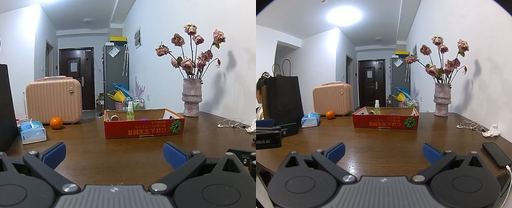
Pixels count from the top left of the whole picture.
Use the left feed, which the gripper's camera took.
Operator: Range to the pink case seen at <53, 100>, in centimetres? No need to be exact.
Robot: 72 centimetres
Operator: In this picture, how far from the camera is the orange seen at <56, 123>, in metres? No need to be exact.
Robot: 0.66 metres
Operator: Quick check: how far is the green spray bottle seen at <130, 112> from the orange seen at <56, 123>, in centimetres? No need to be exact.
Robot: 35 centimetres
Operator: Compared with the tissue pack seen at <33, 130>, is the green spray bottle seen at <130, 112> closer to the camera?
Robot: nope
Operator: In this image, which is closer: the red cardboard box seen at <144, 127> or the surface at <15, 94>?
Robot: the red cardboard box seen at <144, 127>
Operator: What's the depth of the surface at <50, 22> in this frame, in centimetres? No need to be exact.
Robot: 333 centimetres
